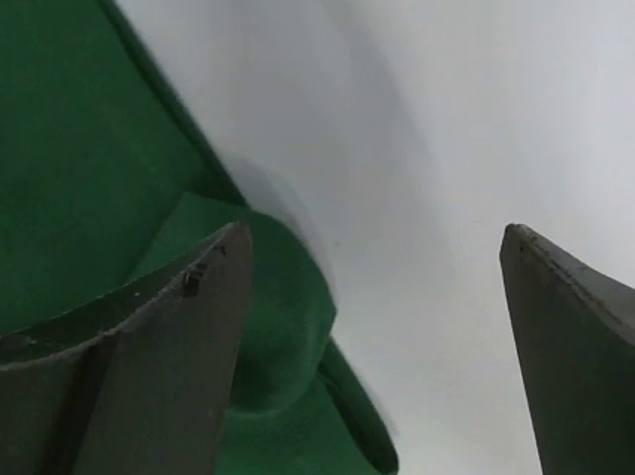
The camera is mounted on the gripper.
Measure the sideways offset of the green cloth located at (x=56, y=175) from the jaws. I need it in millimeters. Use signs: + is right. -113
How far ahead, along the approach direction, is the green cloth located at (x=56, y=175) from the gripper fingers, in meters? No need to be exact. 0.05
